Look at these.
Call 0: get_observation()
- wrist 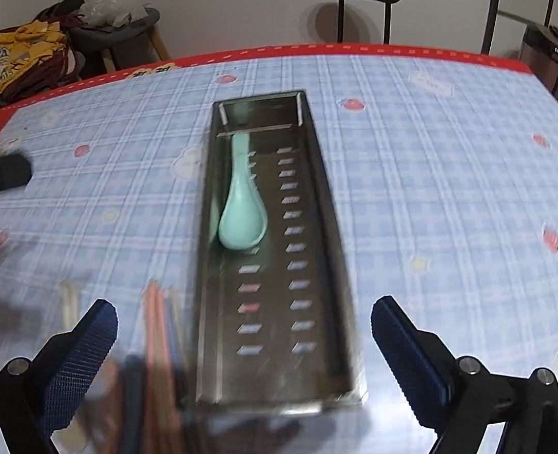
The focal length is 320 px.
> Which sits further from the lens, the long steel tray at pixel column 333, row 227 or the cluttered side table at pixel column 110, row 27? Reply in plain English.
Probably the cluttered side table.
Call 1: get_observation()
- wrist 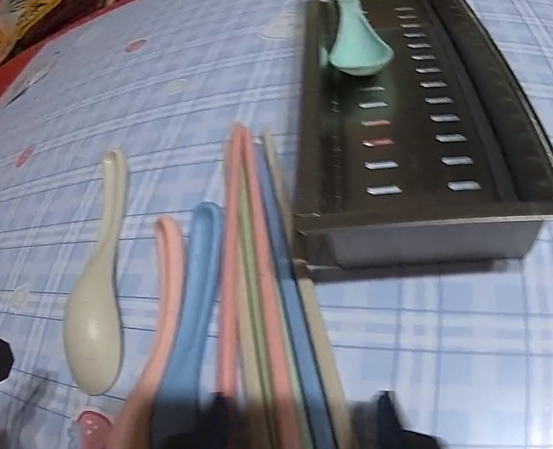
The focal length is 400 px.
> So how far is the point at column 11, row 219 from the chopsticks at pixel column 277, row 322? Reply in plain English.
I'd say 25.8 cm.
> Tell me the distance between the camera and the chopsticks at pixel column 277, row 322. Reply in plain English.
It's about 14.8 cm away.
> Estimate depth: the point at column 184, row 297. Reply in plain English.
17.1 cm.
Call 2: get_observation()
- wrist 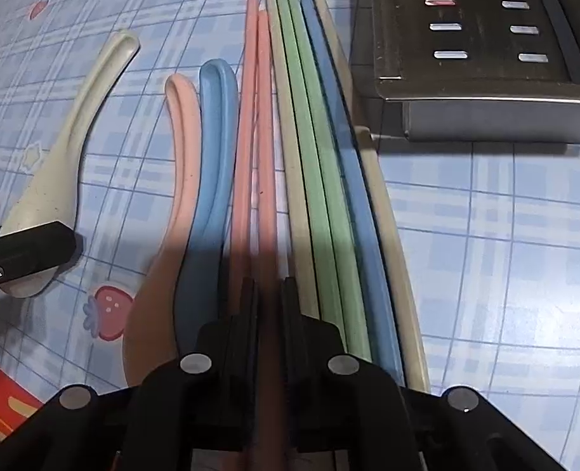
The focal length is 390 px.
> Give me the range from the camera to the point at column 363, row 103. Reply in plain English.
Close to 14.3 cm.
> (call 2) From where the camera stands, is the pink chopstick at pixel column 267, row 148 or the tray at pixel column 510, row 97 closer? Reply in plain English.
the tray
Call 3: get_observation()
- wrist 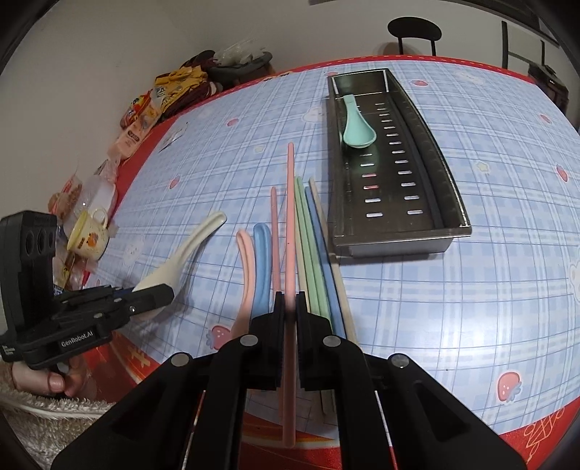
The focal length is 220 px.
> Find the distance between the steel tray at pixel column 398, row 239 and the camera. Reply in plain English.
It's about 12.8 cm away.
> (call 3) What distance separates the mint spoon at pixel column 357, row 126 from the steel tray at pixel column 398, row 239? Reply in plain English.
That's roughly 15.6 cm.
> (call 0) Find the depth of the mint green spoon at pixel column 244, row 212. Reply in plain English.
24.7 cm, roughly.
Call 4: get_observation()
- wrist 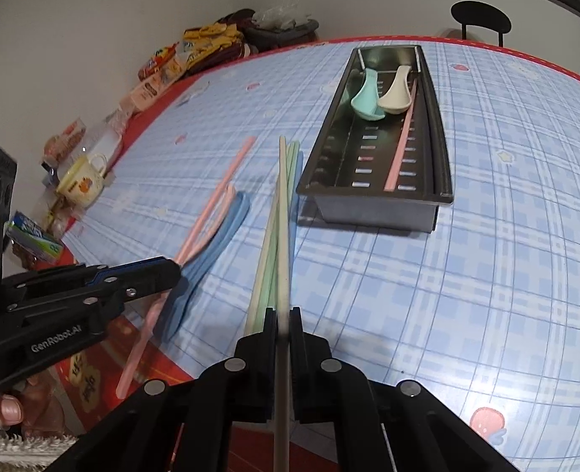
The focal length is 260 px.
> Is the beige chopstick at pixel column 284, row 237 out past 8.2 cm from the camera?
Yes
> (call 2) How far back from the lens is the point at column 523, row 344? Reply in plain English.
I'd estimate 10.8 cm.
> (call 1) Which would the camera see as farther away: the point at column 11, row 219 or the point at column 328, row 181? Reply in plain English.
The point at column 11, row 219 lies farther out.
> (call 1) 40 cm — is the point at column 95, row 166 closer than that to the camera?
Yes
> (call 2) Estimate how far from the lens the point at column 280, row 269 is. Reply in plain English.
Roughly 13.7 cm.
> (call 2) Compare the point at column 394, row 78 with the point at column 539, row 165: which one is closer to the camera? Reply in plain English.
It looks like the point at column 394, row 78 is nearer.
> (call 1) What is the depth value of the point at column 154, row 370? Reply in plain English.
Around 15.6 cm.
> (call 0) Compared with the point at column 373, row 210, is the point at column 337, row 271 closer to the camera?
Yes
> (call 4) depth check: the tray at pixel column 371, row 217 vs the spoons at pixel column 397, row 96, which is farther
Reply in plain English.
I'd go with the spoons.
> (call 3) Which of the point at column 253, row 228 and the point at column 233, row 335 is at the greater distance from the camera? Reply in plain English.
The point at column 253, row 228.
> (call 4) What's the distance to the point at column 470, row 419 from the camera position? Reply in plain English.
It's 8.7 cm away.
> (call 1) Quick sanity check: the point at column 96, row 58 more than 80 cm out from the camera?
No
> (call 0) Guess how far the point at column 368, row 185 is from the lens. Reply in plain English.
Estimated at 27.8 cm.
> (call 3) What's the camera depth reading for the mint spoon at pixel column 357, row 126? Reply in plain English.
21.8 cm.
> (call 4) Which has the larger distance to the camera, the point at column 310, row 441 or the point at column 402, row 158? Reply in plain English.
The point at column 402, row 158 sits farther back.
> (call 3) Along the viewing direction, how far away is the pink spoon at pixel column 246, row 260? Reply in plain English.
21.1 cm or so.
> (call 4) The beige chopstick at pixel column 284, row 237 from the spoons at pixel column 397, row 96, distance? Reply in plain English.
They're about 20.4 cm apart.
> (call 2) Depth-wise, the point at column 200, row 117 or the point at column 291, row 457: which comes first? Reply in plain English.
Pretty sure it's the point at column 291, row 457.
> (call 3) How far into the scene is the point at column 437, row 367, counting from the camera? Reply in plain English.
Roughly 11.1 cm from the viewpoint.
